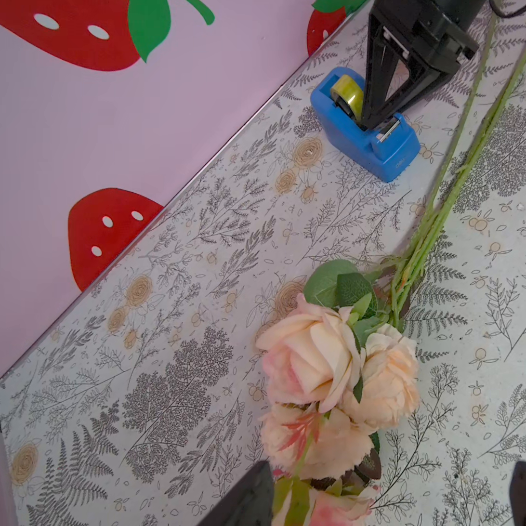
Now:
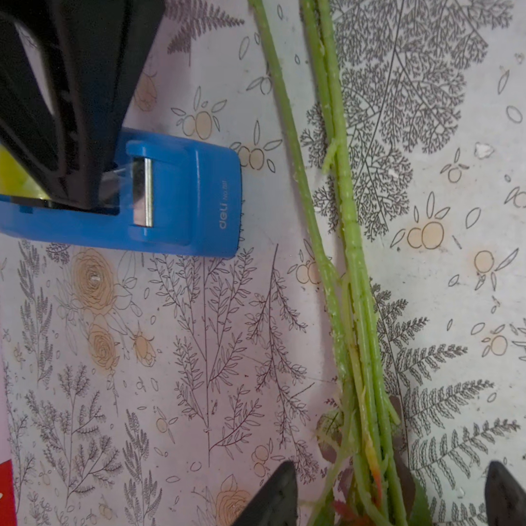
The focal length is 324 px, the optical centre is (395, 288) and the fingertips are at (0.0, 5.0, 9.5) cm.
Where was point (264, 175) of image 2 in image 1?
[426, 162]
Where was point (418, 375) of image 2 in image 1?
[436, 277]
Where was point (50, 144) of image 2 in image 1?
[380, 100]
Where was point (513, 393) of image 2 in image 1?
[473, 307]
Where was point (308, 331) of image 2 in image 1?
[398, 231]
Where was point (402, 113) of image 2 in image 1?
[498, 175]
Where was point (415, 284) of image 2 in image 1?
[461, 239]
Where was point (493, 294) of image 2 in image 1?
[490, 262]
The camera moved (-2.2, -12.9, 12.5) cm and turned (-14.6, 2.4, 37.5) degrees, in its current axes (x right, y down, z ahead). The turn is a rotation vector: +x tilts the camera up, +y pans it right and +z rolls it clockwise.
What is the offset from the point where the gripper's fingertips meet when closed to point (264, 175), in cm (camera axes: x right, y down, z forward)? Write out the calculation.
Match in image 1: (426, 162)
Lens distortion: small, but non-square pixels can throw off triangulation
Depth ≈ 15.7 cm
Right of the camera ≈ -6.4 cm
Down from the camera ≈ -5.2 cm
Offset = (right, down, depth) - fingertips = (-6.4, -5.2, 15.7) - (0.0, 5.0, 9.5) = (-6.4, -10.2, 6.2) cm
Between the fingers? no
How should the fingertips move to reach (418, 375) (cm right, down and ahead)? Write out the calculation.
Match in image 1: (436, 277)
Lens distortion: small
Corrected for the turn = (436, 277) rotated by (14.6, -2.4, -37.5) degrees = (382, 178)
Parallax in y = 178 - 375 = -197 px
Pixels from centre = 178 - 288 = -110 px
Depth = (focal length × move down - pixels from centre × move ahead) / parallax = (324 × (-12.9) - (-110) × 12.5) / (-197) = (-4179.6 - (-1375)) / (-197) = -2804.6 / (-197) = 14.2 cm
Right of the camera ≈ 1.0 cm
Down from the camera ≈ 3.6 cm
Offset = (right, down, depth) - fingertips = (1.0, 3.6, 14.2) - (0.0, 5.0, 9.5) = (1.0, -1.4, 4.7) cm
Between the fingers? no
